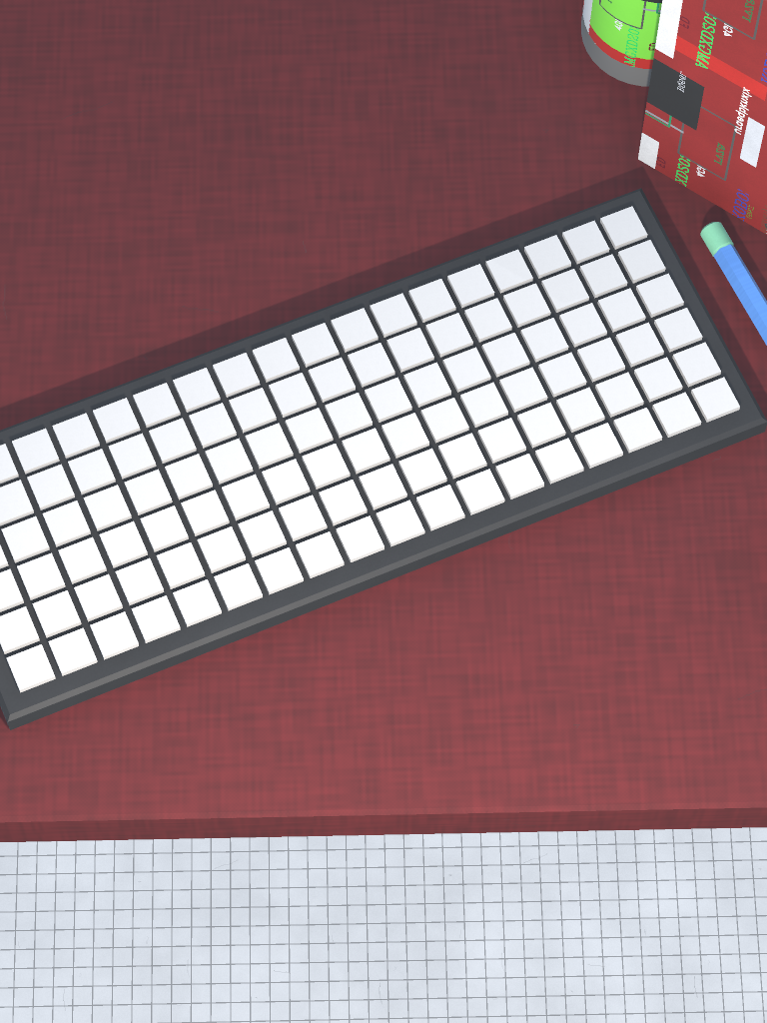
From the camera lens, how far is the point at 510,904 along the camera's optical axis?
1.97 m

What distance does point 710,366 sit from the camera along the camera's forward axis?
1.36m

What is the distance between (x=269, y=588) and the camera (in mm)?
1319

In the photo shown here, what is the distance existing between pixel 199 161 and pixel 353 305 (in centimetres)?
11.1

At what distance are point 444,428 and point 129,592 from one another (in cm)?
15.7

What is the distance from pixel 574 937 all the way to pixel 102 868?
30.7 cm

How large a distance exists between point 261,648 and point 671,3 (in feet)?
1.07

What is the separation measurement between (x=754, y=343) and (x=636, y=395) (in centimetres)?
6.8

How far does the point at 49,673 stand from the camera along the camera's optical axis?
1.30 metres

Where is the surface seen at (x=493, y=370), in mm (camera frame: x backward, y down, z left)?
(-1366, -63, -49)

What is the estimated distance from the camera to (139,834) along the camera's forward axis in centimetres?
131.3

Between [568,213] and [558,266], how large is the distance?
4.2cm

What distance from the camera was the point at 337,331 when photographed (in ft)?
4.50

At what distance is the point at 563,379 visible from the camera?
1.36 m

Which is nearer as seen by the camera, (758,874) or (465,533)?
(465,533)

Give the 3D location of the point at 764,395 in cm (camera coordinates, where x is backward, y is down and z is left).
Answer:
(-137.8, -5.2, -17.1)

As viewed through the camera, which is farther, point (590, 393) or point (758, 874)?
point (758, 874)

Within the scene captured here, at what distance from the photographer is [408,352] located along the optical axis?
136.7 cm

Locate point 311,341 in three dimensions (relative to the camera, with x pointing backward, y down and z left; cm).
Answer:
(-136.9, -7.6, 3.2)

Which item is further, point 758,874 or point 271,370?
point 758,874

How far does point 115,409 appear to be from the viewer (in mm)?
1355
